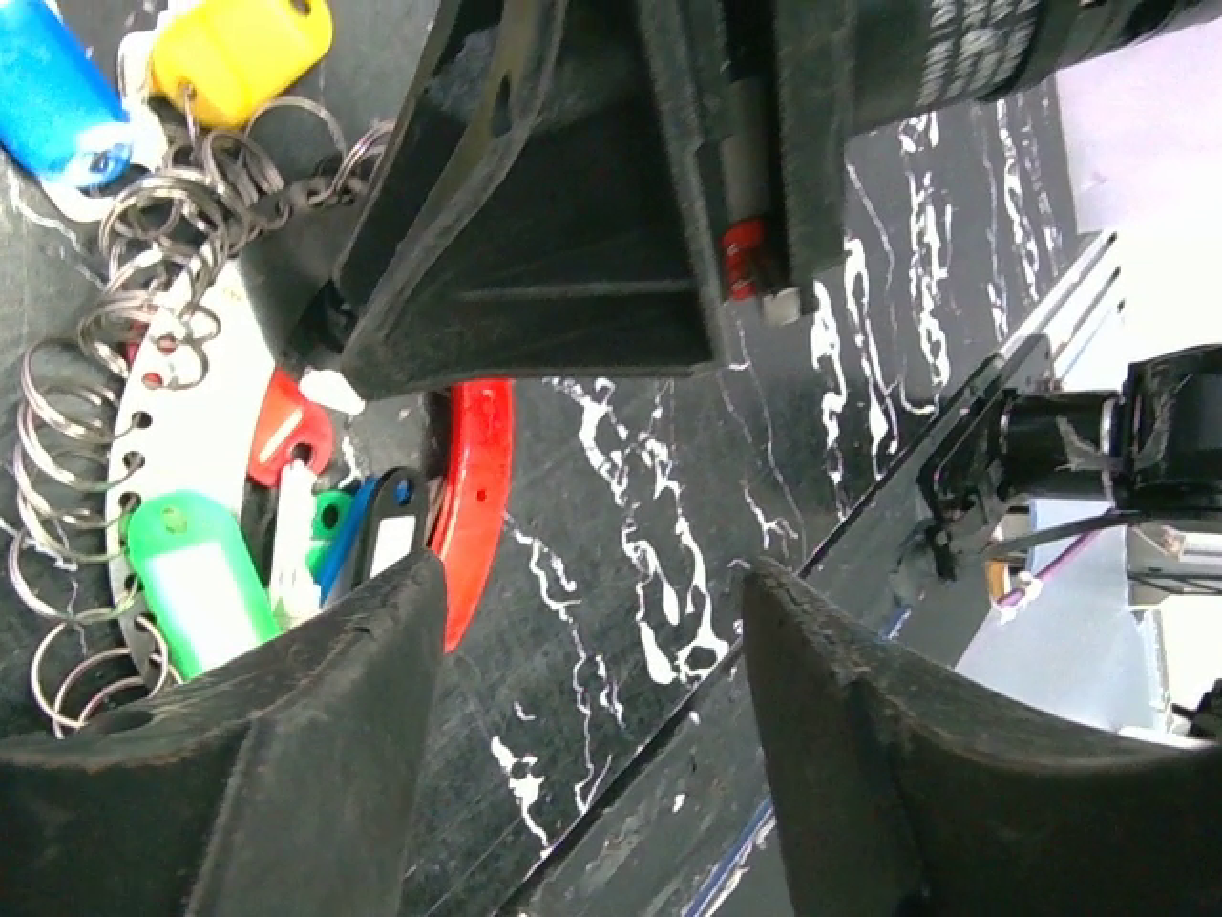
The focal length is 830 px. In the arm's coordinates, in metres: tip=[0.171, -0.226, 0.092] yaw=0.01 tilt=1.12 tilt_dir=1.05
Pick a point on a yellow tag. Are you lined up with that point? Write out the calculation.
Yellow tag: pixel (233, 52)
Spot straight below the gripper: (366, 541)
Gap right in the picture ≈ -0.037 m
Gap up in the picture ≈ 0.105 m
Picture right, in the arm's axes = (cos(yaw), sin(yaw)) = (cos(0.01), sin(0.01)) = (1.000, 0.010)
Picture up, in the arm's axes = (-sin(yaw), cos(yaw)) = (-0.010, 1.000)
Move = gap right × picture right + gap up × picture up = -0.037 × (1.000, 0.010) + 0.105 × (-0.010, 1.000) = (-0.038, 0.105) m
New position = tip + move = (0.171, -0.226) + (-0.038, 0.105) = (0.133, -0.121) m
Length of the move = √((-0.038)² + 0.105²) = 0.112 m
Lined up (within 0.02 m)? 0.112 ≥ 0.02, so no
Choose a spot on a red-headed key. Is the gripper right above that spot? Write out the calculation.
Red-headed key: pixel (294, 425)
Spot straight below the gripper: (366, 541)
Gap right in the picture ≈ -0.021 m
Gap up in the picture ≈ 0.028 m
Picture right, in the arm's axes = (cos(yaw), sin(yaw)) = (cos(0.01), sin(0.01)) = (1.000, 0.010)
Picture up, in the arm's axes = (-sin(yaw), cos(yaw)) = (-0.010, 1.000)
Move = gap right × picture right + gap up × picture up = -0.021 × (1.000, 0.010) + 0.028 × (-0.010, 1.000) = (-0.021, 0.028) m
New position = tip + move = (0.171, -0.226) + (-0.021, 0.028) = (0.150, -0.198) m
Length of the move = √((-0.021)² + 0.028²) = 0.035 m
Lined up (within 0.02 m)? 0.035 ≥ 0.02, so no
